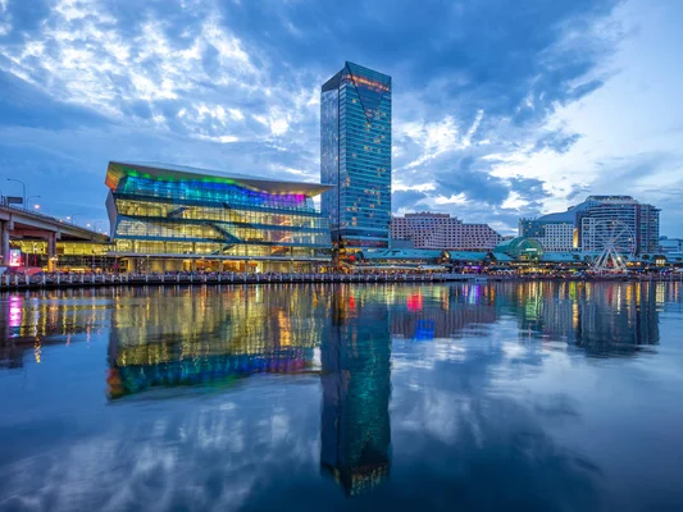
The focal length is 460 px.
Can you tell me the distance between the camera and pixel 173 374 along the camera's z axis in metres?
13.4

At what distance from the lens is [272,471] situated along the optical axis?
7481mm

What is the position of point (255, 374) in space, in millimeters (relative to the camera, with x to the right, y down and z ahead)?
(-2512, 3482, 13452)

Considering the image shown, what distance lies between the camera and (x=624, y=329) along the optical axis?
24771 millimetres

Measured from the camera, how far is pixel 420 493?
679cm

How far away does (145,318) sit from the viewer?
90.7 ft

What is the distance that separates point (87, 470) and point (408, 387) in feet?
25.3

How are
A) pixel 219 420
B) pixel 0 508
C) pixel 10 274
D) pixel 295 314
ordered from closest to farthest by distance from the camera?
pixel 0 508, pixel 219 420, pixel 295 314, pixel 10 274

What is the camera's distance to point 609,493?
22.3 feet

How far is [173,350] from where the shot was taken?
672 inches

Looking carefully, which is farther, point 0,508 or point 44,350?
point 44,350

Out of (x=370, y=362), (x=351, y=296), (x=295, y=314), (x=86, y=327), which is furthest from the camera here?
(x=351, y=296)

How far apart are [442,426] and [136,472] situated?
5775 millimetres

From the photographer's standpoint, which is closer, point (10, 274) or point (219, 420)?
point (219, 420)

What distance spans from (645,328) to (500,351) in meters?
13.5

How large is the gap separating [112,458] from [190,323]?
17728 mm

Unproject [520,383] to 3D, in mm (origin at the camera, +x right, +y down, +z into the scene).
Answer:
(5075, 3616, 12894)

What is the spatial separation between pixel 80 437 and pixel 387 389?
7.07 m

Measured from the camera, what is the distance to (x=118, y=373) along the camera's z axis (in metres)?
13.8

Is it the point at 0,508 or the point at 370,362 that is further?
the point at 370,362

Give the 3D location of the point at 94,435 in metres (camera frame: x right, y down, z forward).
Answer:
(-4.77, 3.48, 8.91)

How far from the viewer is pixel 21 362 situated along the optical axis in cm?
1528

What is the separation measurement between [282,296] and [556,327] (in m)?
31.8
